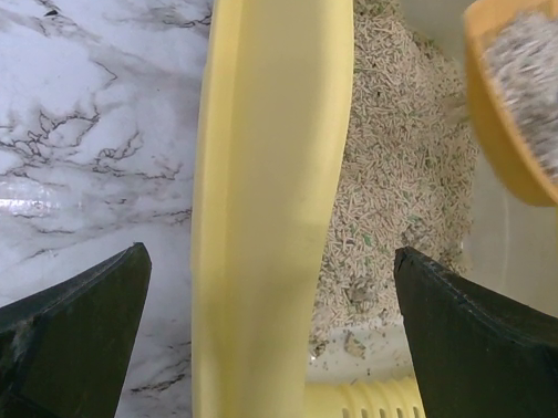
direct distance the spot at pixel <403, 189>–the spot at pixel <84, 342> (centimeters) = 27.7
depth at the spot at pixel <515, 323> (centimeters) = 8.0
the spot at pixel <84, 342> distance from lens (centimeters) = 10.5
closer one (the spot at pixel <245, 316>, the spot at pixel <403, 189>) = spot at pixel <245, 316>
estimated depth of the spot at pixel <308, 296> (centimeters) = 16.9
